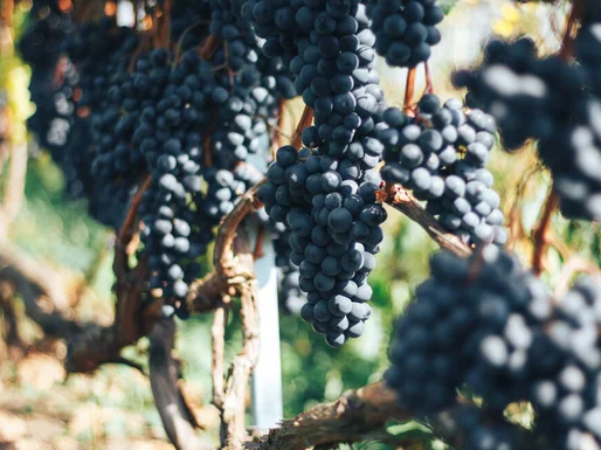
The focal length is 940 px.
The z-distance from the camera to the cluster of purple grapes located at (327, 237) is 755 mm.
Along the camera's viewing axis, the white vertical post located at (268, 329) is 1009 mm out.
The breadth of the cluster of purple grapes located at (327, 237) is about 79 mm.
